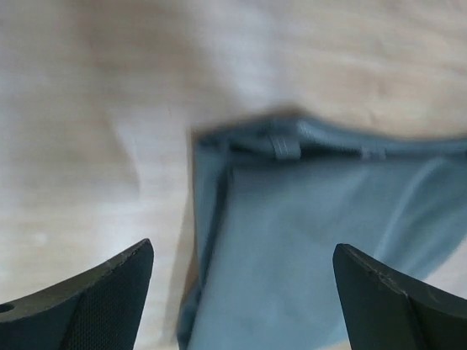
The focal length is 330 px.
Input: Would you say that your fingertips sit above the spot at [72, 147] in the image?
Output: No
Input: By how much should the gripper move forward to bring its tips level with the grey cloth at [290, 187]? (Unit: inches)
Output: 1.5 in
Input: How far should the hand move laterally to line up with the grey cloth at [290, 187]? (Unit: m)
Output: Right by 0.024 m
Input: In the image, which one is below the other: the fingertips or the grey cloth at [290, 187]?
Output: The fingertips
